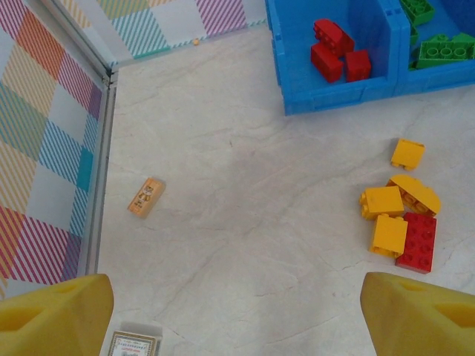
1. How wide is the small tan block where the fingers would close on it?
a: 15 cm
b: 7 cm
c: 31 cm
d: 3 cm
d: 3 cm
2. how big is the small tan block lengthwise
a: 2 cm
b: 6 cm
c: 4 cm
b: 6 cm
3. Who's farther from the camera here, the small tan block or the small labelled box?
a: the small labelled box
b: the small tan block
b: the small tan block
